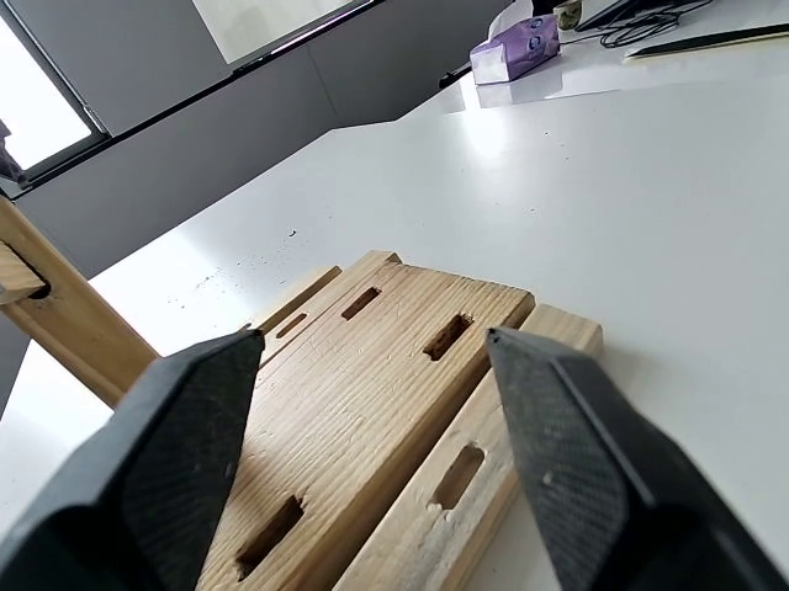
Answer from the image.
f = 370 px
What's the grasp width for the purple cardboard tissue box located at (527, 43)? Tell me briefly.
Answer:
The purple cardboard tissue box located at (527, 43): about 7 centimetres.
